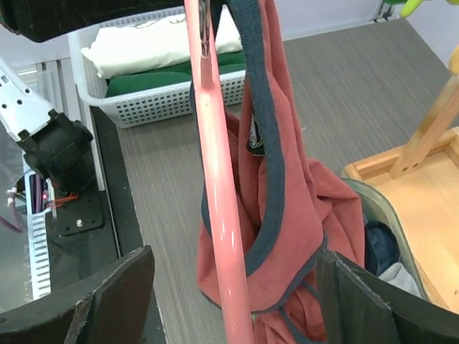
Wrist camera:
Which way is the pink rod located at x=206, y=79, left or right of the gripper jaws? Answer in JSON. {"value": "left"}
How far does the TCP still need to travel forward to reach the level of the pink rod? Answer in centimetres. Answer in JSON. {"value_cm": 6}
